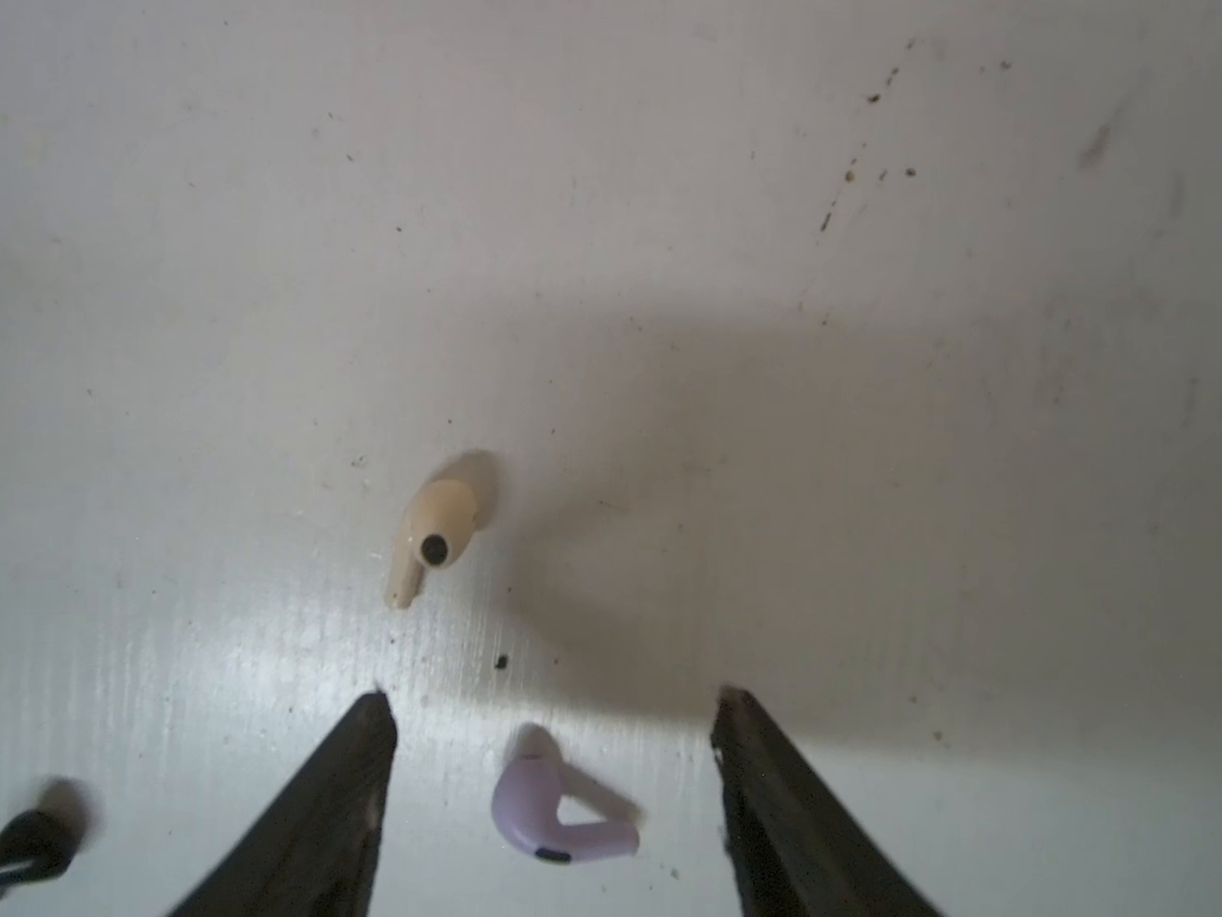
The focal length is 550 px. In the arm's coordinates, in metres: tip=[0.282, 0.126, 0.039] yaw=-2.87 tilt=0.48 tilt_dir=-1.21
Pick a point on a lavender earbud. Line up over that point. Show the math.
Lavender earbud: at (530, 791)
Where the gripper would land: (552, 649)
Error right in the picture ≈ -0.004 m
Error up in the picture ≈ -0.027 m
Picture right, in the arm's axes = (cos(yaw), sin(yaw)) = (cos(-2.87), sin(-2.87)) = (-0.963, -0.268)
Picture up, in the arm's axes = (-sin(yaw), cos(yaw)) = (0.268, -0.963)
Move = error right · picture right + error up · picture up = -0.004 · (-0.963, -0.268) + (-0.027) · (0.268, -0.963) = (-0.003, 0.027) m
New position = tip + move = (0.282, 0.126) + (-0.003, 0.027) = (0.279, 0.153) m
Distance to move = √((-0.003)² + 0.027²) = 0.027 m
Lined up before moving (within 0.02 m)? 0.027 ≥ 0.02, so no
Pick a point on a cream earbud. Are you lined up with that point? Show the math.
Cream earbud: at (443, 511)
Where the gripper would land: (552, 649)
Error right in the picture ≈ -0.020 m
Error up in the picture ≈ 0.032 m
Picture right, in the arm's axes = (cos(yaw), sin(yaw)) = (cos(-2.87), sin(-2.87)) = (-0.963, -0.268)
Picture up, in the arm's axes = (-sin(yaw), cos(yaw)) = (0.268, -0.963)
Move = error right · picture right + error up · picture up = -0.020 · (-0.963, -0.268) + 0.032 · (0.268, -0.963) = (0.028, -0.025) m
New position = tip + move = (0.282, 0.126) + (0.028, -0.025) = (0.310, 0.101) m
Distance to move = √(0.028² + (-0.025)²) = 0.038 m
Lined up (within 0.02 m)? 0.038 ≥ 0.02, so no
